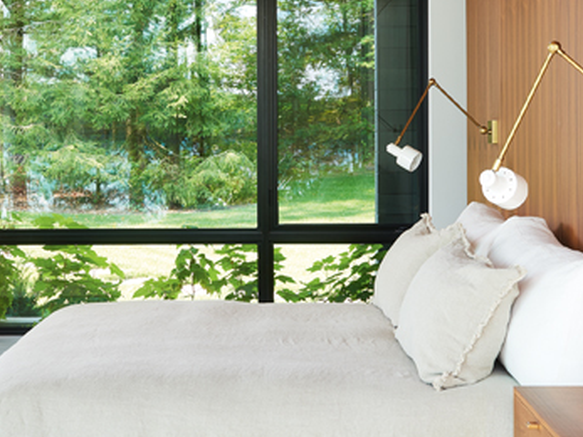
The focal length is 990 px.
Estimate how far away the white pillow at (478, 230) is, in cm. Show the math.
Edge pixels: (494, 207), (472, 252)
Actual span ~ 19.8 cm
Span in the image = sqrt((494 - 472)**2 + (252 - 207)**2) = 50 px
Depth = focal length * actual span / span in the image = 990 * 19.8 / 50 = 392.0 cm
